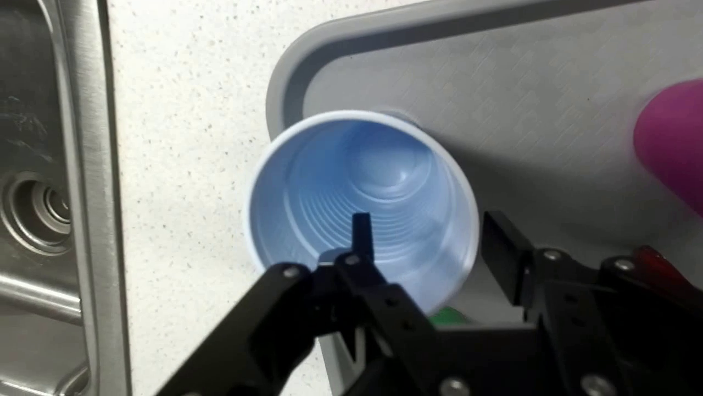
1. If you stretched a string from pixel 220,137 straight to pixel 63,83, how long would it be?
12.6 cm
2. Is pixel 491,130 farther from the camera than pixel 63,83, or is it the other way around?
Pixel 63,83
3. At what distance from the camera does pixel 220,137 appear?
28.5 cm
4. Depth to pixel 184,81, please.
27.6 cm
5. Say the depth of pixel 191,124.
28.6 cm
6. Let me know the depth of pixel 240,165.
29.1 cm
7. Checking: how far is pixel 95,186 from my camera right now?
31.6 cm
